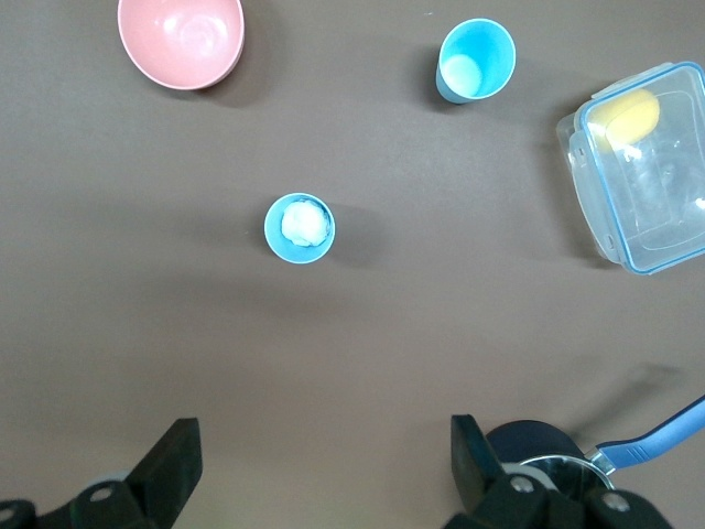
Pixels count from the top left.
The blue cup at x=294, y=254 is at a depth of 51.3 cm.
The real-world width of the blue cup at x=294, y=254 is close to 8.4 cm.
